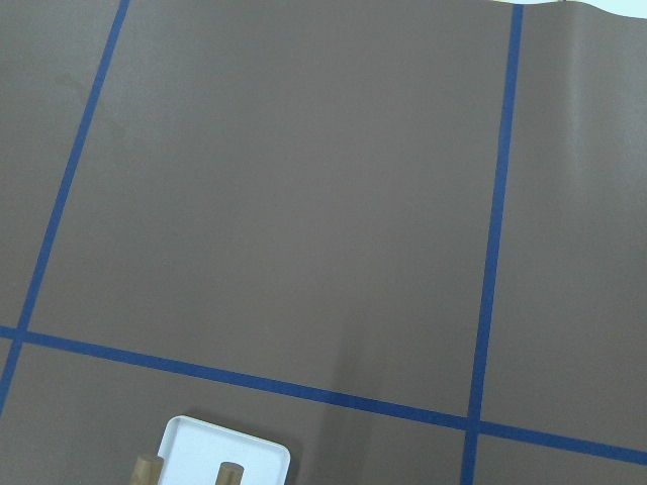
Pixel [299, 71] is at a depth of 459 mm.
Pixel [604, 442] sits 371 mm from the camera.
In this image, the depth of pixel [203, 183] is roughly 440 mm.
Pixel [355, 431] has a depth from the camera of 384 mm.
The distance from the camera to pixel [471, 129] is 435 mm.
The Euclidean distance from pixel [355, 431] to pixel [299, 71] measures 335 mm.
Relative to the camera, pixel [90, 411] sits at a depth of 401 mm.
The camera is separated from pixel [485, 201] by 419 mm.
